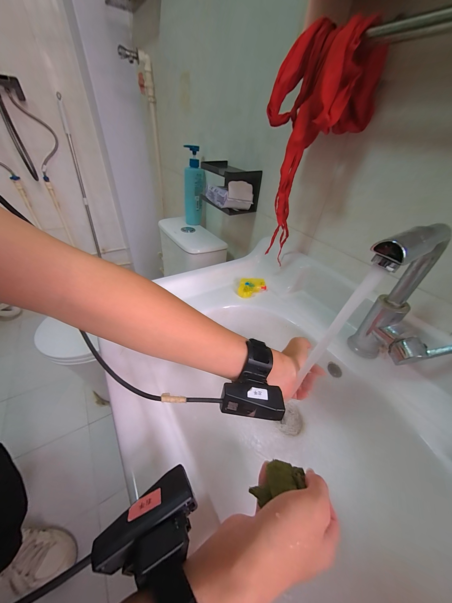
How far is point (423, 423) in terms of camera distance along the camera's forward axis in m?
0.31

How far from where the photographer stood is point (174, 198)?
4.188ft

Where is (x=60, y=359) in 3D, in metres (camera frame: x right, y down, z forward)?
(-0.570, 0.199, 0.718)

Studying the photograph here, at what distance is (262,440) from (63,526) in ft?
2.76

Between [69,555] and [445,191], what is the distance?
1.25 meters

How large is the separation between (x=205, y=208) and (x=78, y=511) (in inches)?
48.62

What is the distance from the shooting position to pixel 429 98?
278 mm

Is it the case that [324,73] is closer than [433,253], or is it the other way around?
[433,253]

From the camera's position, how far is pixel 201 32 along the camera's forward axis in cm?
65.2

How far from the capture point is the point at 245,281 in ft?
1.71

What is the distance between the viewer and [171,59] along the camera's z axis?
0.83 m

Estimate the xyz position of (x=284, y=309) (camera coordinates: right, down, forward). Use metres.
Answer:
(0.135, 0.019, 0.482)

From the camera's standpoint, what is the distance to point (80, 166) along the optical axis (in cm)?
149.1

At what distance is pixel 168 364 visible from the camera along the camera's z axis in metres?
0.34

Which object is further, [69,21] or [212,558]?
[69,21]

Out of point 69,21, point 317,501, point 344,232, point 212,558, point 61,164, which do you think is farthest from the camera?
point 61,164

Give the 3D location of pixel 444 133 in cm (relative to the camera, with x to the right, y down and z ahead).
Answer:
(30.4, -23.4, 29.0)

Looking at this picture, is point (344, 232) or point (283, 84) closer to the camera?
point (283, 84)

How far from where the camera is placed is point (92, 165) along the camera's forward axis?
1.49m

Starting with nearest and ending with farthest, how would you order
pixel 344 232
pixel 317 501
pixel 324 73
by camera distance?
pixel 317 501 < pixel 324 73 < pixel 344 232

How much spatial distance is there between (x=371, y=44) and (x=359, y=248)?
0.935 ft

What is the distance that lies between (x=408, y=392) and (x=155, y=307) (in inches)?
16.49

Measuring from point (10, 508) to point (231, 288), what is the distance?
0.86 m
